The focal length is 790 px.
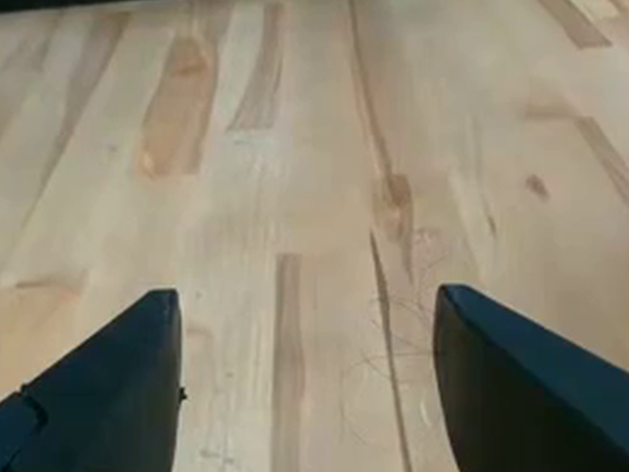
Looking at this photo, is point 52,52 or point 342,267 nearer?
point 342,267

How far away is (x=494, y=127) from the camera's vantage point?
1.473 feet

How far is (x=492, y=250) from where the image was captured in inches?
14.09

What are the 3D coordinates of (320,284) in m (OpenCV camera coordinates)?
(0.002, 0.021, 0.346)

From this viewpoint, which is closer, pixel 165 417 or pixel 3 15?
pixel 165 417

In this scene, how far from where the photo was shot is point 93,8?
0.701m

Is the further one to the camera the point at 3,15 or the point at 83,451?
the point at 3,15

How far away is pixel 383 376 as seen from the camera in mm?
299

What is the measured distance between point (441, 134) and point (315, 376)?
0.197 metres

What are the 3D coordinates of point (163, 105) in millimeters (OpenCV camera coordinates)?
(-100, -86, 509)

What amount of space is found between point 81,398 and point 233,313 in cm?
26.1

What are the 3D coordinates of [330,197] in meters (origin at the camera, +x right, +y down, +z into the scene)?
(0.007, -0.020, 0.401)

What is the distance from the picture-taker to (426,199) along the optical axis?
1.295ft

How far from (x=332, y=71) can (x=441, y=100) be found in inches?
3.39

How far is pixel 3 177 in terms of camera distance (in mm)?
442

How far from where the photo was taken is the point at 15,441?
0.211 ft

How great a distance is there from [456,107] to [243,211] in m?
0.156

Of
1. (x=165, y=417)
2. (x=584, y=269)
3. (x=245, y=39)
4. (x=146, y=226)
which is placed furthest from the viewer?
(x=245, y=39)

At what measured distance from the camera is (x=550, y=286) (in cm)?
33.5

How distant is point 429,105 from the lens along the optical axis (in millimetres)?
479

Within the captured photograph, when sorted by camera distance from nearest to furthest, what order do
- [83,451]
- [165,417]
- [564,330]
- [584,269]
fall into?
[83,451], [165,417], [564,330], [584,269]

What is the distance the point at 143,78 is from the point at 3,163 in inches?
5.19

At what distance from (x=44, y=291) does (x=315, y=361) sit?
13.4 centimetres
